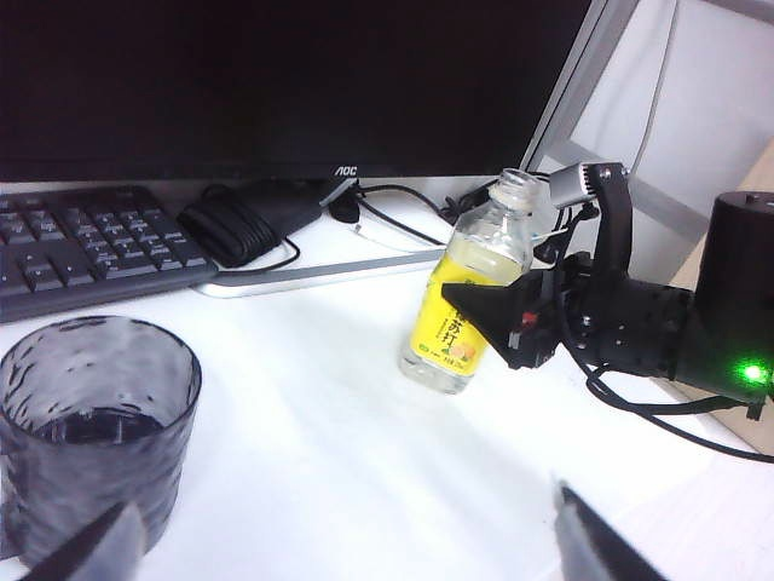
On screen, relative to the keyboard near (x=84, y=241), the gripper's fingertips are lower.
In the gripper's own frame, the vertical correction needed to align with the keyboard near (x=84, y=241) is 8 centimeters down.
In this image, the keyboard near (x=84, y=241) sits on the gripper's left.
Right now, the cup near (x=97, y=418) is 20 centimeters from the gripper tips.
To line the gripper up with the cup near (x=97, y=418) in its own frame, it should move 13 centimeters left and 9 centimeters down.
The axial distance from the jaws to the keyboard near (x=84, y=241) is 30 centimeters.
